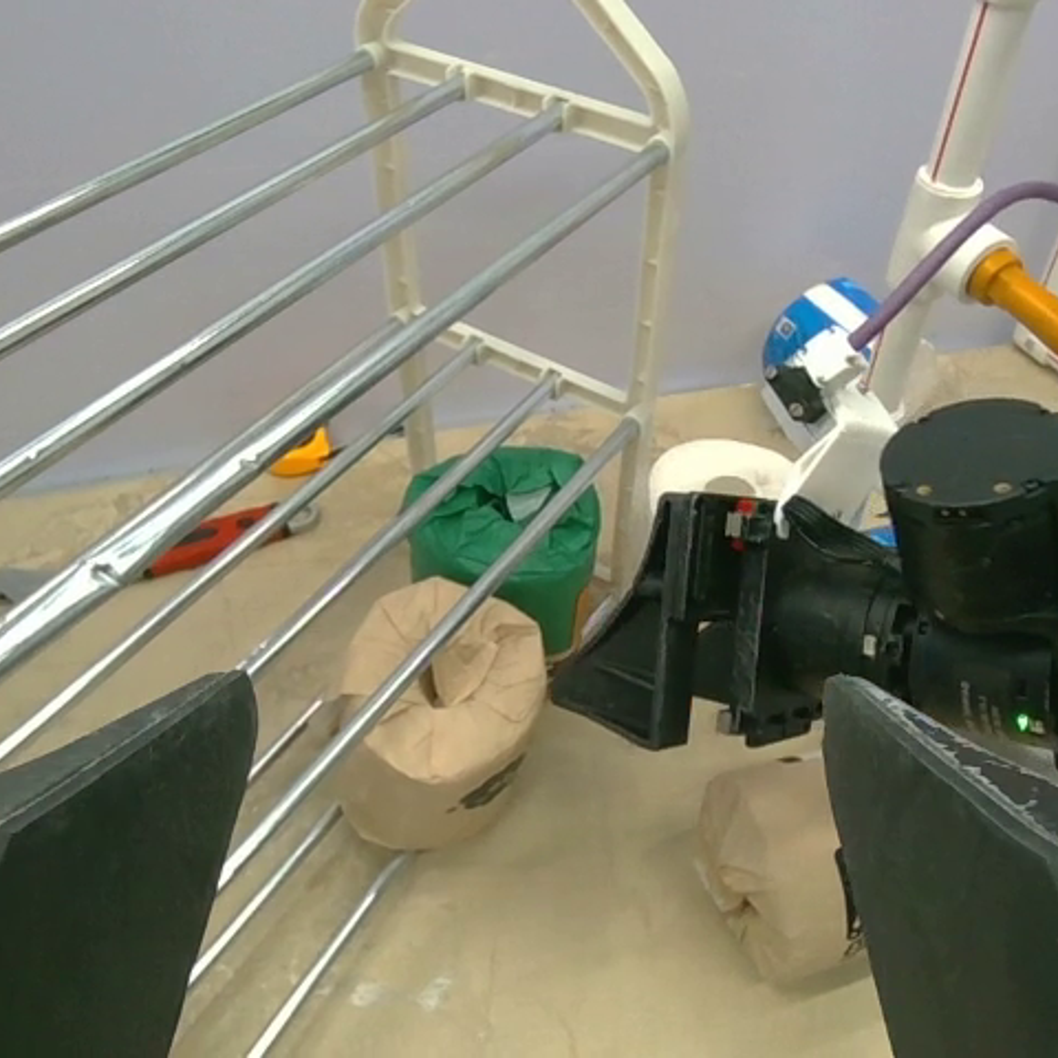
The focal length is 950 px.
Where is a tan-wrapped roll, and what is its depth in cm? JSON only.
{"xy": [774, 882], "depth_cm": 46.7}
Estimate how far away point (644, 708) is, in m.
0.386
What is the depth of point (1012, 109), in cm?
75.3
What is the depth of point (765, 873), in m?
0.470
